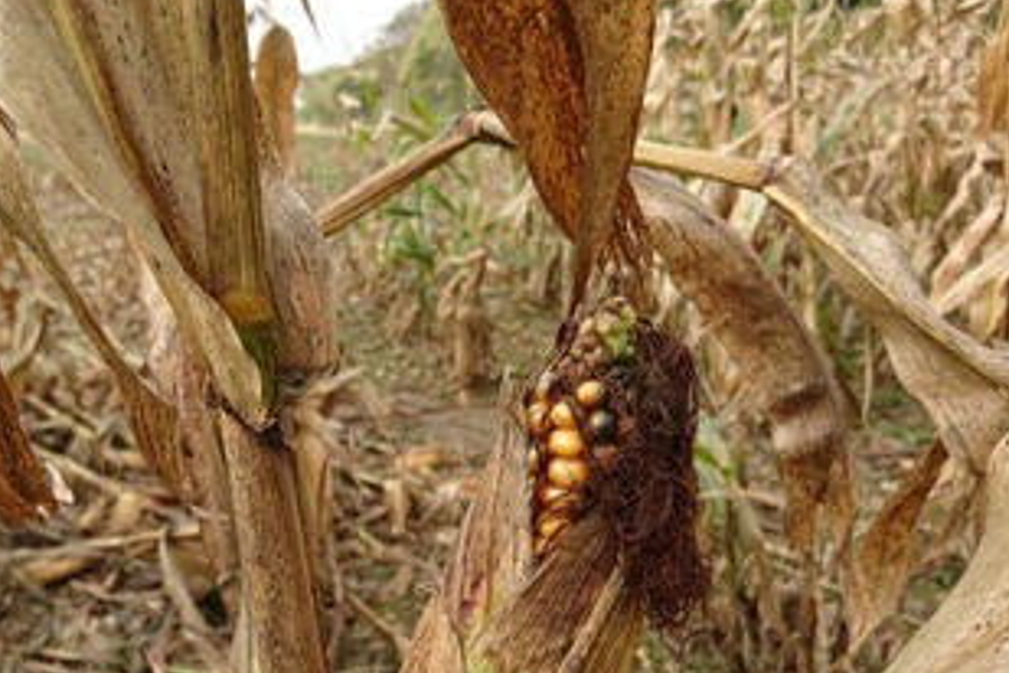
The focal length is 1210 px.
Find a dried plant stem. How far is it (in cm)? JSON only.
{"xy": [501, 138], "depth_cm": 46.0}
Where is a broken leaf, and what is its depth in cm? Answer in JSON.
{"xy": [759, 347], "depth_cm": 51.5}
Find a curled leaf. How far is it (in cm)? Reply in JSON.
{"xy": [37, 240], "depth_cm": 35.7}
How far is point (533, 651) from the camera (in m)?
0.404
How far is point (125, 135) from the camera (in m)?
0.312
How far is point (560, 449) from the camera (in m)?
0.409
